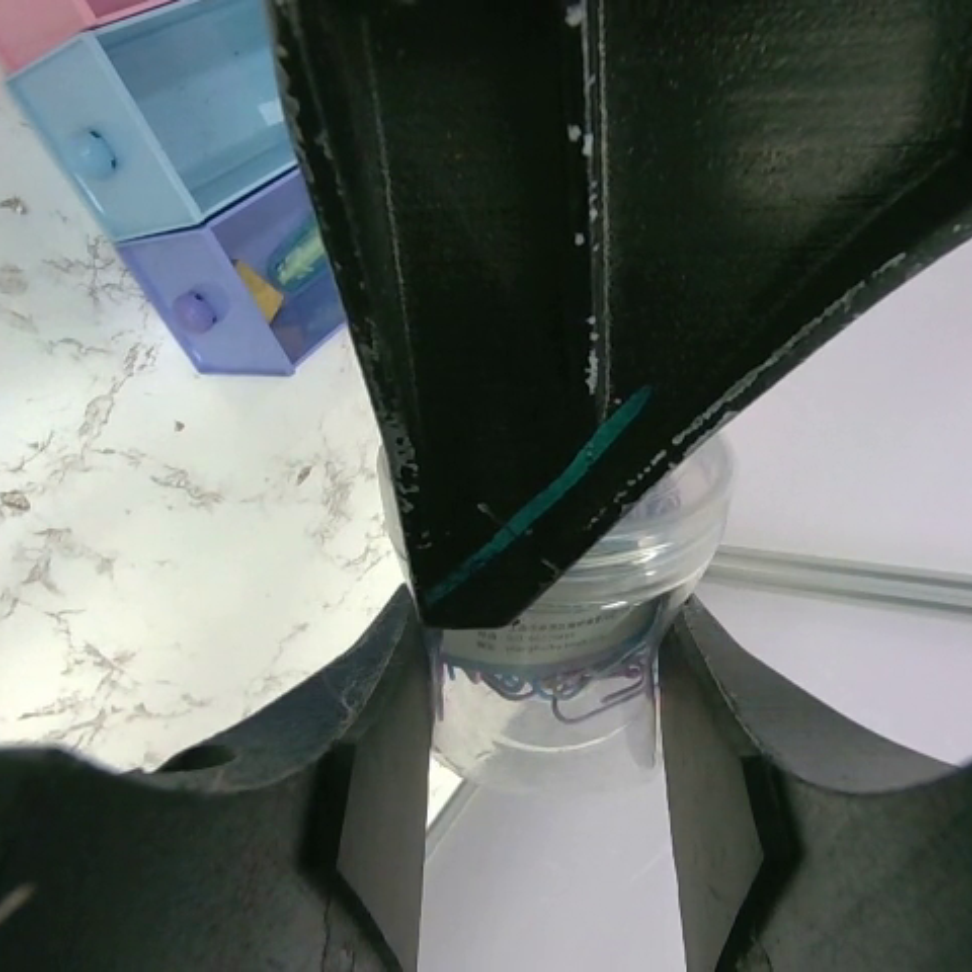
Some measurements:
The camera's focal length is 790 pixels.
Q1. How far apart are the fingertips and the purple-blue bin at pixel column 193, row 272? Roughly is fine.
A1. Approx. 0.28 m

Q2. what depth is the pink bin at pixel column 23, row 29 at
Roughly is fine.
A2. Approx. 0.31 m

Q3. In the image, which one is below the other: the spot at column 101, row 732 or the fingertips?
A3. The spot at column 101, row 732

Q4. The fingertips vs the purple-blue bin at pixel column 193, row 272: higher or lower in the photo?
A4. Lower

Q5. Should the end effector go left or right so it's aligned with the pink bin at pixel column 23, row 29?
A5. Left

